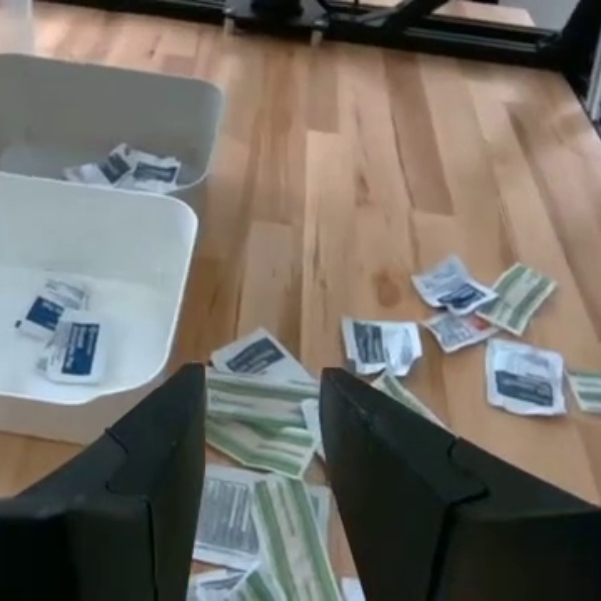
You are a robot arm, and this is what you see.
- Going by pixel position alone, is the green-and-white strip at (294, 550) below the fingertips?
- Yes
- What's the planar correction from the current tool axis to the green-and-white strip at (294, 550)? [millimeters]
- 27 mm to the right, then 159 mm down
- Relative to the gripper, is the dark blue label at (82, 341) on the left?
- Yes
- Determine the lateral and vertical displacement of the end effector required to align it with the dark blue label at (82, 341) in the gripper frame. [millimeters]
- 99 mm to the left, then 83 mm down
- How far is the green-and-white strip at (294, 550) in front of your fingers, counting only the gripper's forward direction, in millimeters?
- ~122 mm
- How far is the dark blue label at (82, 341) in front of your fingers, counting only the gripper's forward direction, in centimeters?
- ~21.8 cm
